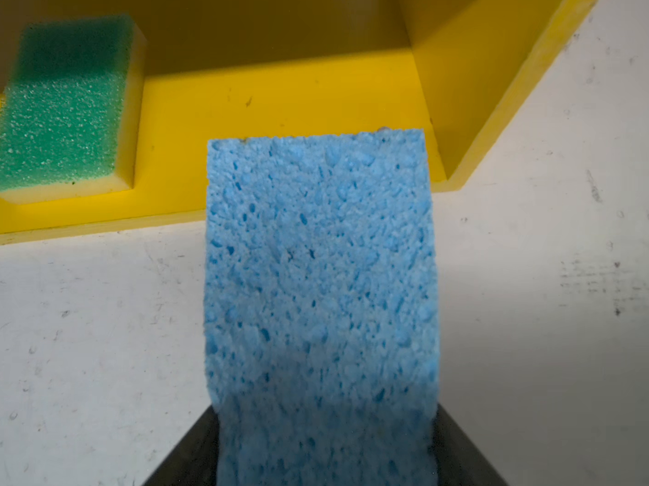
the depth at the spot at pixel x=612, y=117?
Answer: around 205 mm
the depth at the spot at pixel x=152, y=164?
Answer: around 188 mm
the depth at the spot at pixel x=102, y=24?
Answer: around 198 mm
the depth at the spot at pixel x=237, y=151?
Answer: around 107 mm
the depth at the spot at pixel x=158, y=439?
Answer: around 152 mm
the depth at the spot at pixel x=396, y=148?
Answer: around 104 mm
